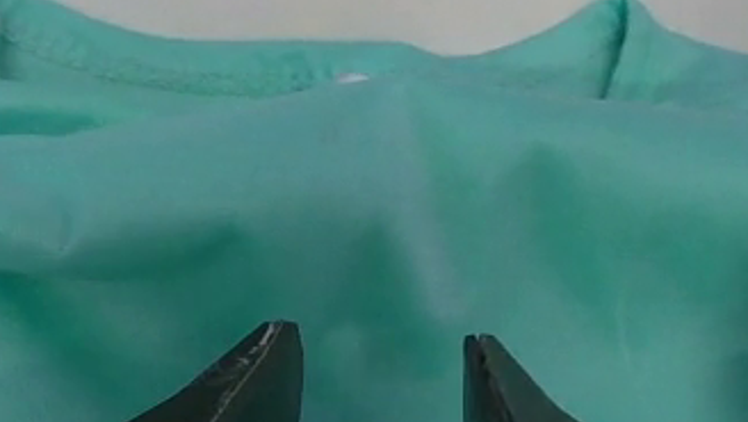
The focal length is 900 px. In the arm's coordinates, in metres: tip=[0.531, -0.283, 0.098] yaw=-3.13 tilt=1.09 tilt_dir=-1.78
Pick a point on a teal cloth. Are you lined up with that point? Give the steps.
Teal cloth: pixel (60, 204)
Going straight down, the gripper lands at: (267, 362)
Gap right in the picture ≈ -0.051 m
Gap up in the picture ≈ 0.028 m
Picture right, in the arm's axes = (cos(yaw), sin(yaw)) = (cos(-3.13), sin(-3.13)) = (-1.000, -0.012)
Picture up, in the arm's axes = (-sin(yaw), cos(yaw)) = (0.012, -1.000)
Move = gap right × picture right + gap up × picture up = -0.051 × (-1.000, -0.012) + 0.028 × (0.012, -1.000) = (0.051, -0.027) m
Goal = tip + move = (0.531, -0.283) + (0.051, -0.027) = (0.582, -0.310) m
Length of the move = √(0.051² + (-0.027)²) = 0.058 m
Lined up (within 0.02 m)? 0.058 ≥ 0.02, so no
